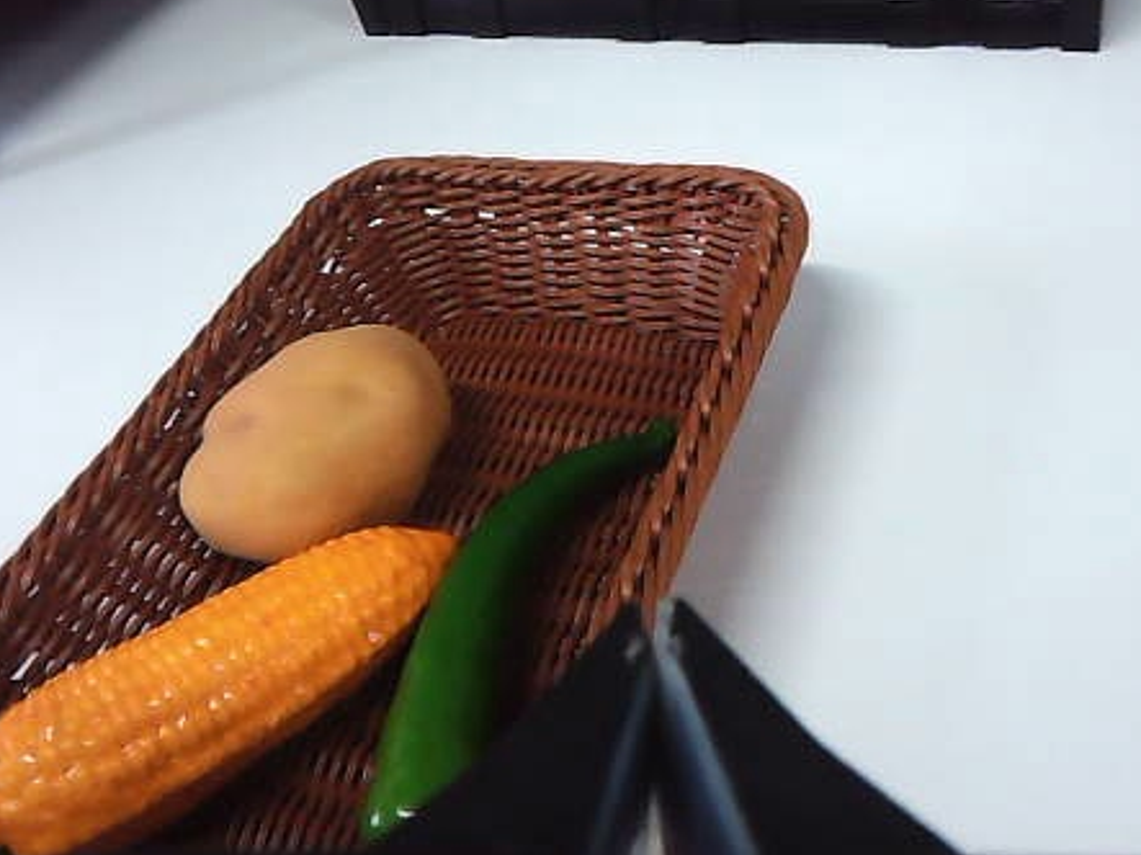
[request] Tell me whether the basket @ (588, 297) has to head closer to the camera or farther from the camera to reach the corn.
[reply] closer
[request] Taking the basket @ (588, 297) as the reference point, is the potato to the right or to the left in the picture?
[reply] left
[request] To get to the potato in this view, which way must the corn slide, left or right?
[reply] right
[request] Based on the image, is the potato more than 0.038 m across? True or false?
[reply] true
